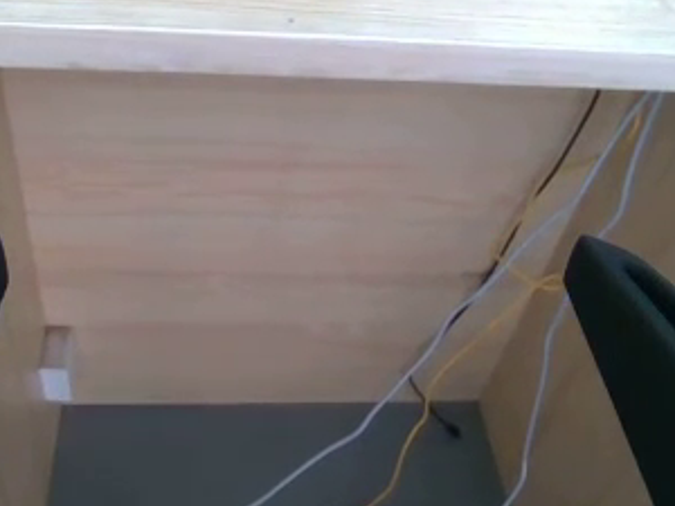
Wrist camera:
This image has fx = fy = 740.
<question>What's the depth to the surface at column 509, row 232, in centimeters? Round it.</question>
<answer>110 cm</answer>
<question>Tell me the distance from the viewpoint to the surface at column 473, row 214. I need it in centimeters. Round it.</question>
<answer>107 cm</answer>
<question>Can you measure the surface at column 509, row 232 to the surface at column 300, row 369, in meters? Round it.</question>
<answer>0.40 m</answer>
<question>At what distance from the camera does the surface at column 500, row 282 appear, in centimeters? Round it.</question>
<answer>116 cm</answer>
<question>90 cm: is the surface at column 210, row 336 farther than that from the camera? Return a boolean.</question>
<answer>True</answer>
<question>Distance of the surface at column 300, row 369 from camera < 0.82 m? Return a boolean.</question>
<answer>False</answer>
